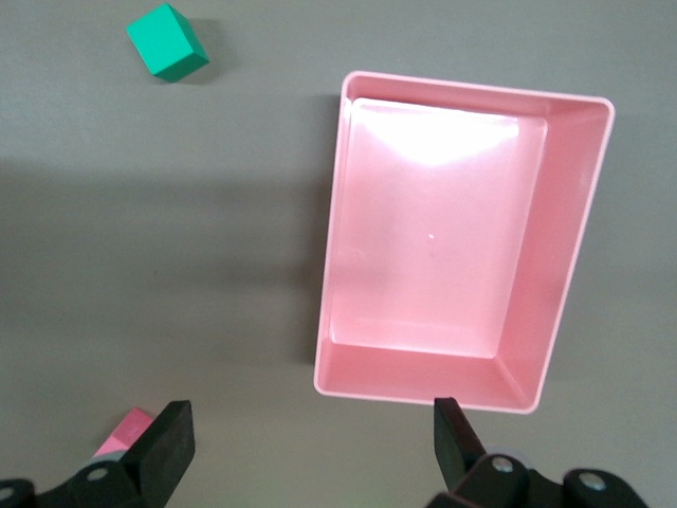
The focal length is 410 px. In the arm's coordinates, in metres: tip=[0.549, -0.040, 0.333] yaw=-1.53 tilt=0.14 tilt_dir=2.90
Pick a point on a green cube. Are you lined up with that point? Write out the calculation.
Green cube: pixel (163, 36)
Going straight down, the gripper lands at: (339, 235)
Gap right in the picture ≈ -0.165 m
Gap up in the picture ≈ 0.207 m
Picture right, in the arm's axes = (cos(yaw), sin(yaw)) = (cos(-1.53), sin(-1.53)) = (0.041, -0.999)
Picture up, in the arm's axes = (-sin(yaw), cos(yaw)) = (0.999, 0.041)
Move = gap right · picture right + gap up · picture up = -0.165 · (0.041, -0.999) + 0.207 · (0.999, 0.041) = (0.200, 0.173) m
Target = tip + move = (0.549, -0.040) + (0.200, 0.173) = (0.749, 0.133) m
Length of the move = √(0.200² + 0.173²) = 0.264 m
Lined up (within 0.02 m)? 0.264 ≥ 0.02, so no
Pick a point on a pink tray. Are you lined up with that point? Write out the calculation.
Pink tray: pixel (463, 182)
Going straight down, the gripper lands at: (339, 235)
Gap right in the picture ≈ 0.144 m
Gap up in the picture ≈ 0.061 m
Picture right, in the arm's axes = (cos(yaw), sin(yaw)) = (cos(-1.53), sin(-1.53)) = (0.041, -0.999)
Picture up, in the arm's axes = (-sin(yaw), cos(yaw)) = (0.999, 0.041)
Move = gap right · picture right + gap up · picture up = 0.144 · (0.041, -0.999) + 0.061 · (0.999, 0.041) = (0.067, -0.141) m
Target = tip + move = (0.549, -0.040) + (0.067, -0.141) = (0.616, -0.181) m
Length of the move = √(0.067² + (-0.141)²) = 0.156 m
Lined up (within 0.02 m)? 0.156 ≥ 0.02, so no
